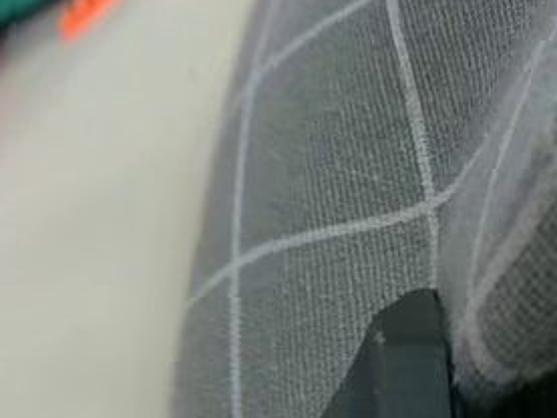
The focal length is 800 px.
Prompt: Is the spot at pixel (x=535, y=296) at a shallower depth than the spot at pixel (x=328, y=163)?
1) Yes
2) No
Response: 1

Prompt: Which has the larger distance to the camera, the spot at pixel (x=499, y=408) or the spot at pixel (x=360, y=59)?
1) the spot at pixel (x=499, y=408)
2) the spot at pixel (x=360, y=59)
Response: 2

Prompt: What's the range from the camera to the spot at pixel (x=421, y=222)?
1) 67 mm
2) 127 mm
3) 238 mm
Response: 2

